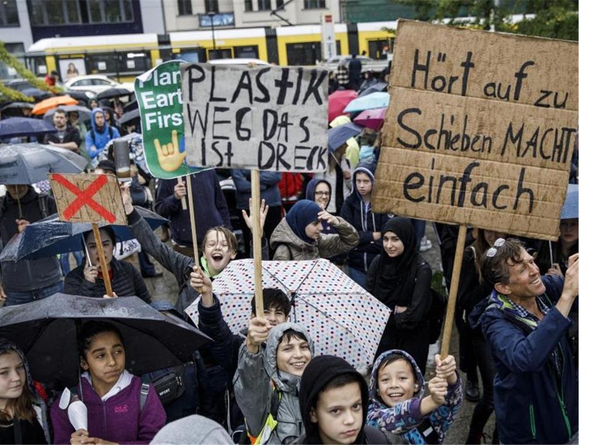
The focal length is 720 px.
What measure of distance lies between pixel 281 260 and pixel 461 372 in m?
1.66

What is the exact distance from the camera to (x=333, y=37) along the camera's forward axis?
27362 mm

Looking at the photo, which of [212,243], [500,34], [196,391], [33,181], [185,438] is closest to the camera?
[185,438]

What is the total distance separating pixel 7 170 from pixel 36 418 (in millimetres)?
3163

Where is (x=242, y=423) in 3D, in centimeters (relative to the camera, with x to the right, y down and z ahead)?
(-28, 103, 370)

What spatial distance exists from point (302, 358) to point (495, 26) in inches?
458

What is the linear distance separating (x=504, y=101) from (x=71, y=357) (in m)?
2.14

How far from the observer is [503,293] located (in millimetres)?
3279

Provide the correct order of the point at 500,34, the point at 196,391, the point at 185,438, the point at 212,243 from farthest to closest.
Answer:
the point at 212,243 > the point at 196,391 > the point at 500,34 > the point at 185,438

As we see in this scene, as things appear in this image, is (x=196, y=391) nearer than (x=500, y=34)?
No

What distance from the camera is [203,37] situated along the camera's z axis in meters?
32.5

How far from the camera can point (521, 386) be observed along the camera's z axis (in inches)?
124

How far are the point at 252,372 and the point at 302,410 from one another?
475 millimetres

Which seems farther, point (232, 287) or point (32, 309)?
point (232, 287)

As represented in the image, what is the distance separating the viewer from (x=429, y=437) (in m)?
3.07

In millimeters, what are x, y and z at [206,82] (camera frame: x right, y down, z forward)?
(-381, -590, 3052)

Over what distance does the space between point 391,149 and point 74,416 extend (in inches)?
67.6

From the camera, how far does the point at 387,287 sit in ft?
15.5

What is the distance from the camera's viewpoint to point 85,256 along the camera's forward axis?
4580 mm

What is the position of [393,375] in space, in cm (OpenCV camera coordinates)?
(43, 69, 326)

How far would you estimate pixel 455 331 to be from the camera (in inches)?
237

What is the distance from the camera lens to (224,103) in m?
3.04

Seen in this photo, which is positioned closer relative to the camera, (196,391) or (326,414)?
(326,414)
